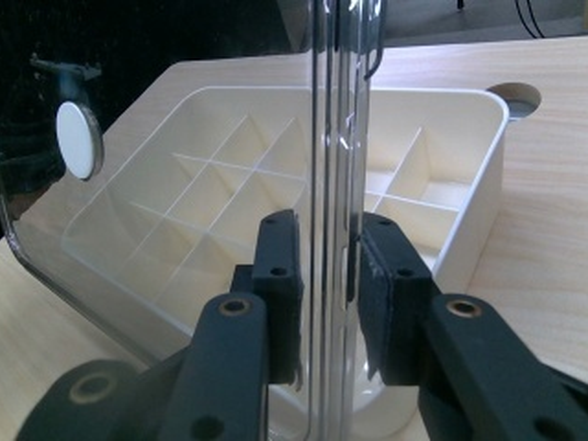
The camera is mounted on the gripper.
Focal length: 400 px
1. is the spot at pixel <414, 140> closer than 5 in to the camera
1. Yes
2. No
2
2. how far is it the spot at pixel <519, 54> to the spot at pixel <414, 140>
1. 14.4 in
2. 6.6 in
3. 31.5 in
2
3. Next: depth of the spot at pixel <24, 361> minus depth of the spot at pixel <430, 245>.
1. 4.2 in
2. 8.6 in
1
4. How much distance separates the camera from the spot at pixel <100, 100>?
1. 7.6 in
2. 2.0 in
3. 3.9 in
1
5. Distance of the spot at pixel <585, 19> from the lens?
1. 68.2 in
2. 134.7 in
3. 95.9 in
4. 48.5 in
4
